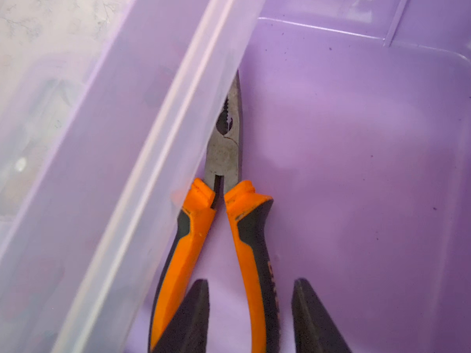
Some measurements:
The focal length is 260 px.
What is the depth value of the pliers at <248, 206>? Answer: 12.5 cm
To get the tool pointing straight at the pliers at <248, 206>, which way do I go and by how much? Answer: Right: 0.0 cm, then up: 0.7 cm
